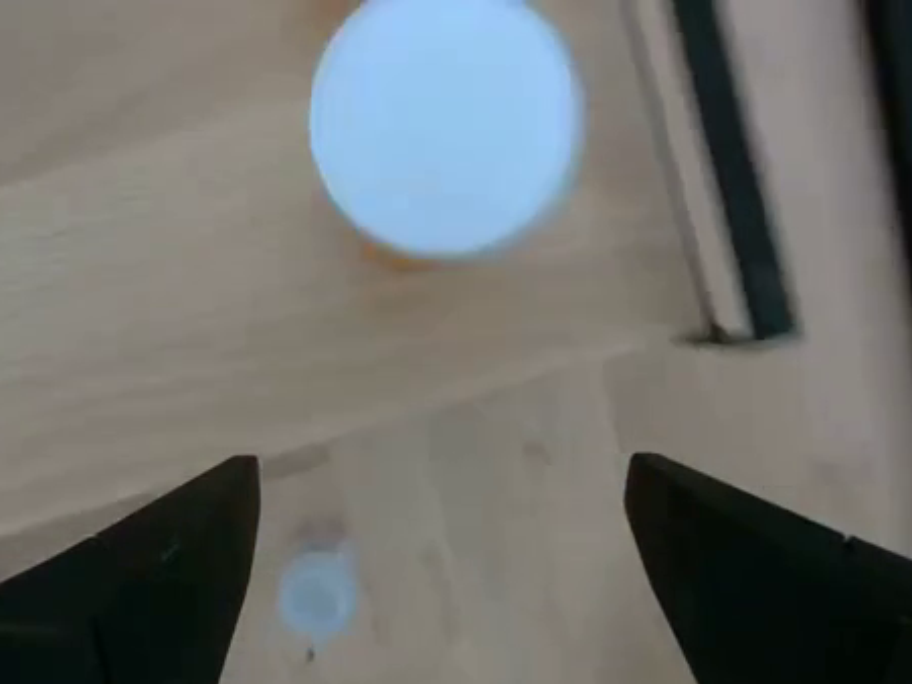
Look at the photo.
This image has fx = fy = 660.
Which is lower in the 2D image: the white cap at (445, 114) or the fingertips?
The fingertips are lower in the 2D image.

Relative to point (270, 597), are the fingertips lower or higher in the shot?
The fingertips are higher in the shot.

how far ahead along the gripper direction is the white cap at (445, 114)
18 millimeters.

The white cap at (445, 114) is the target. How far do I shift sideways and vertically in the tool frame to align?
Right: 1 millimeter, then up: 57 millimeters.

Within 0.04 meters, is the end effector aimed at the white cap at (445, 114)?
No.

